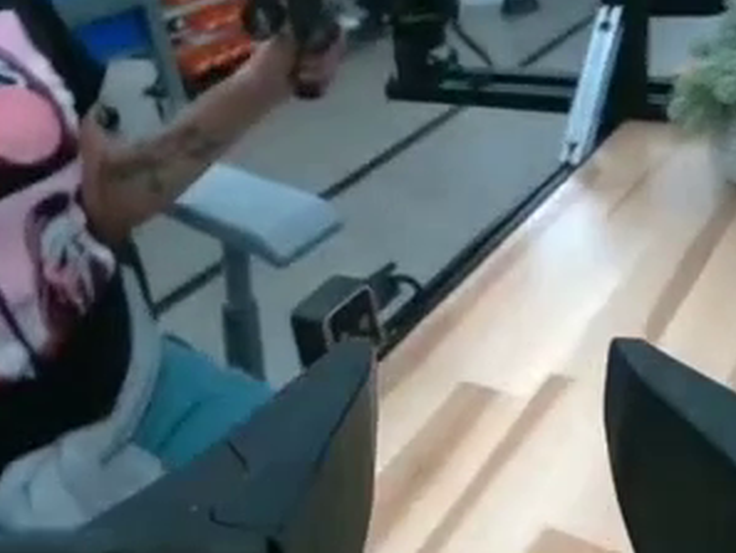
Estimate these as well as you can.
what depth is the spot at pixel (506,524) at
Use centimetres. 36.5 centimetres
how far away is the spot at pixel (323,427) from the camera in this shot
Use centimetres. 7.9 centimetres
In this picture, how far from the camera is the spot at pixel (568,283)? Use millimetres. 533 millimetres
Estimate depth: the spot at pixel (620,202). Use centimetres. 63.4 centimetres
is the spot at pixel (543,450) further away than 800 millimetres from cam no
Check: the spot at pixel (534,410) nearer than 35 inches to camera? yes
